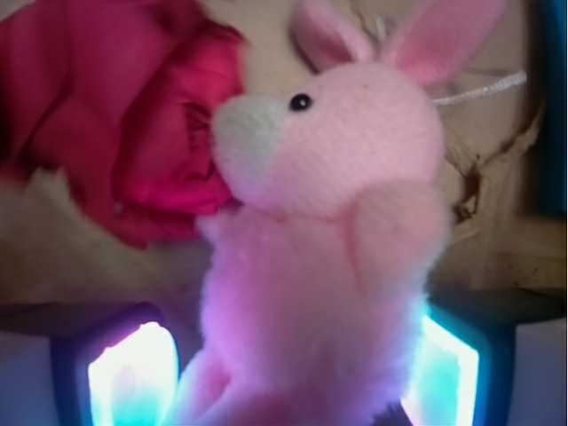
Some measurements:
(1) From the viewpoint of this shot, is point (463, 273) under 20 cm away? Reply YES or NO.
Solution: YES
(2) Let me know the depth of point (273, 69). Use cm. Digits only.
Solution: 8.2
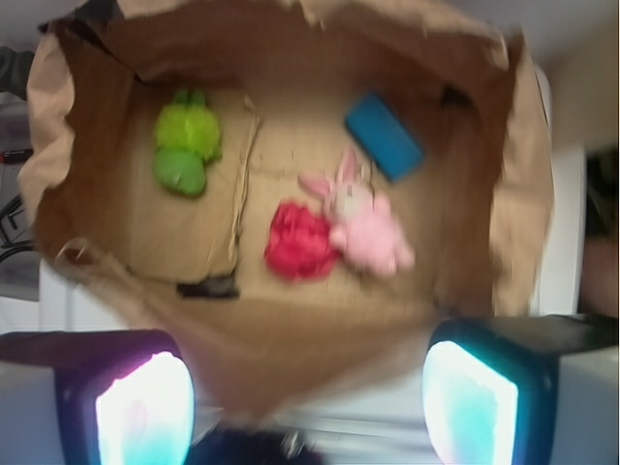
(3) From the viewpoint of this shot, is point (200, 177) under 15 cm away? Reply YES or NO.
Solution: NO
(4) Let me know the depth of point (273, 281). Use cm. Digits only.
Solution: 25.6
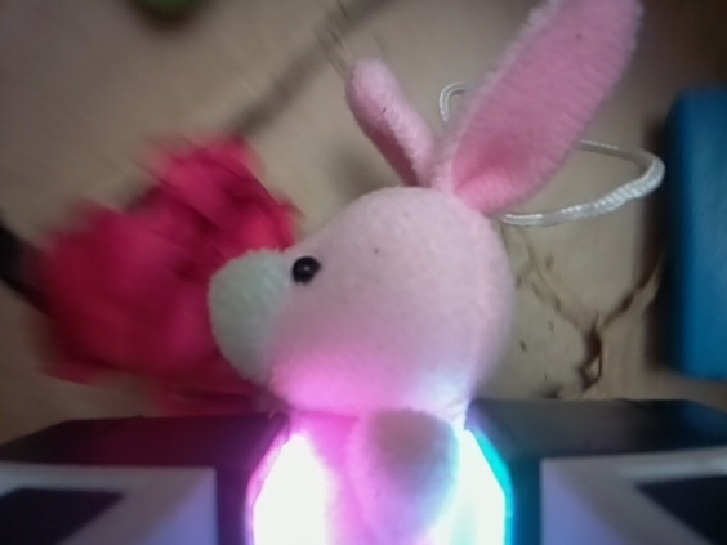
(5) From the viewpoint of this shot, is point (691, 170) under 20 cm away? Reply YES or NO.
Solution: YES
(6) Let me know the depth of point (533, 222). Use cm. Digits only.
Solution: 11.5
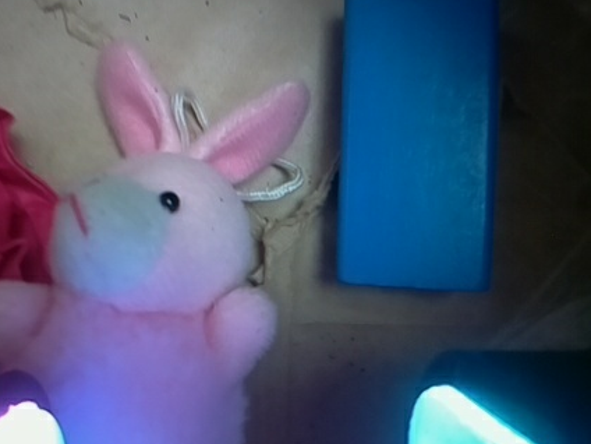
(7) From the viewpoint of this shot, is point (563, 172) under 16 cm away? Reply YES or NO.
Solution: YES
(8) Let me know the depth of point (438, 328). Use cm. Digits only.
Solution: 11.9
